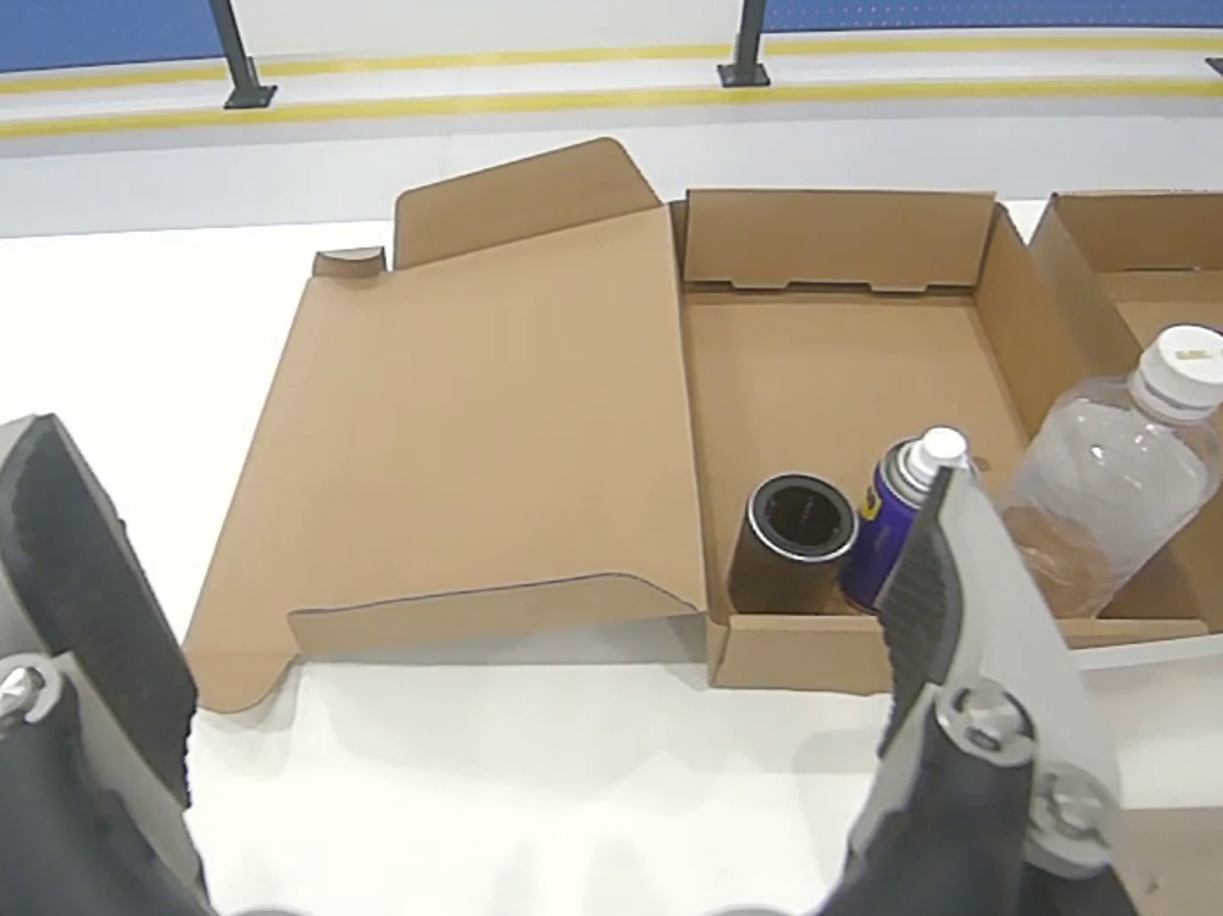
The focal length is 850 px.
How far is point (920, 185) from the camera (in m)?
2.02
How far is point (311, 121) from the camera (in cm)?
240.5
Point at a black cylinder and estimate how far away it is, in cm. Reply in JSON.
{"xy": [799, 523], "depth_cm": 40.6}
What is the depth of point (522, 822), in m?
0.38
